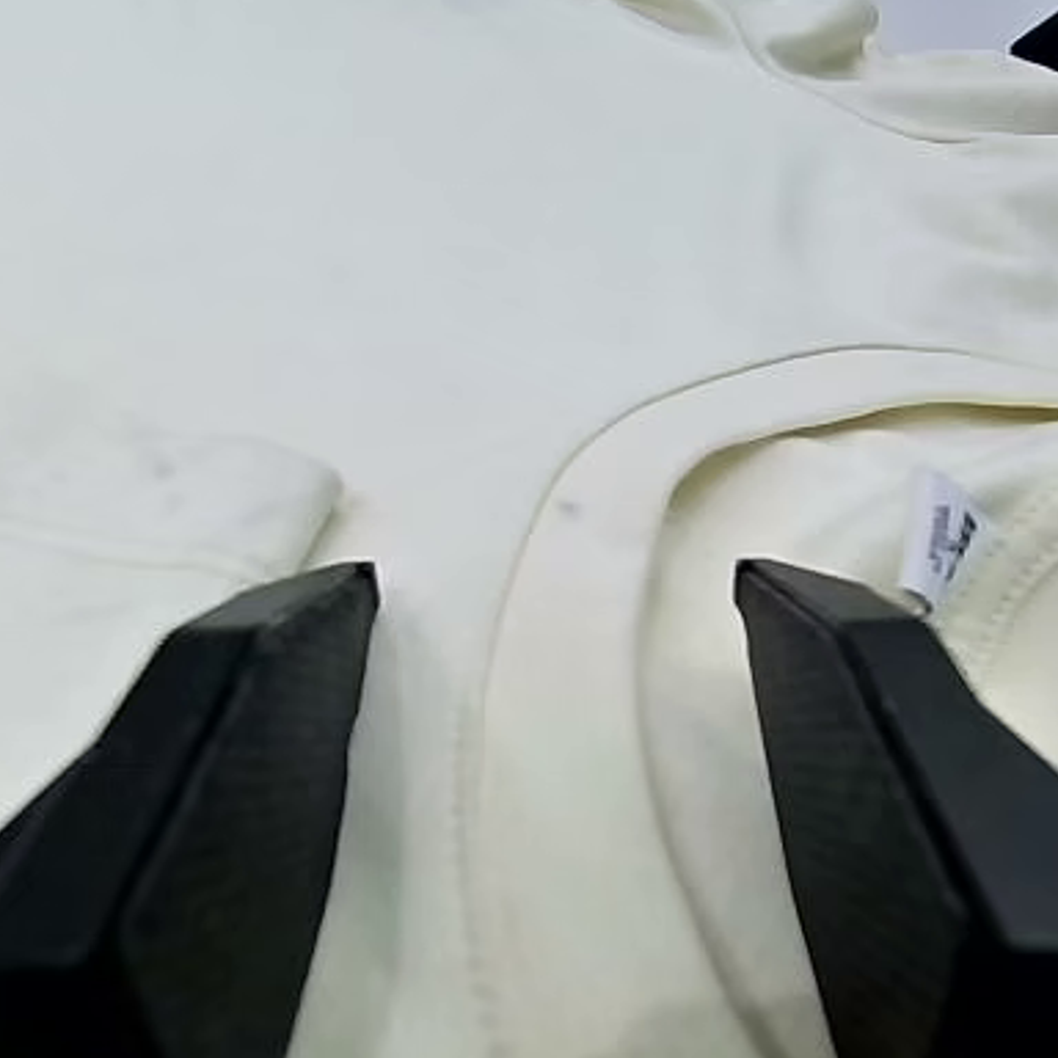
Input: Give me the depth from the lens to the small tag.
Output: 0.118m.
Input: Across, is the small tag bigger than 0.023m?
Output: No.
